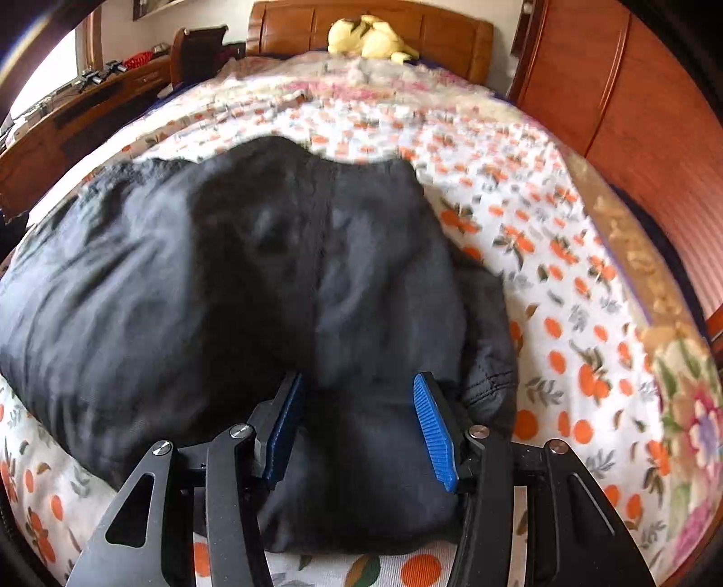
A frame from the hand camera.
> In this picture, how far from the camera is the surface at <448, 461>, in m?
about 0.065m
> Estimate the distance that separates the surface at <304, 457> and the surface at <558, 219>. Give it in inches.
about 15.4in
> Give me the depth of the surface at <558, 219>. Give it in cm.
about 29.2cm
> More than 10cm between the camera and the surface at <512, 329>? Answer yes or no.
yes
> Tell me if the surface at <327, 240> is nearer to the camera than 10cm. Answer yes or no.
no
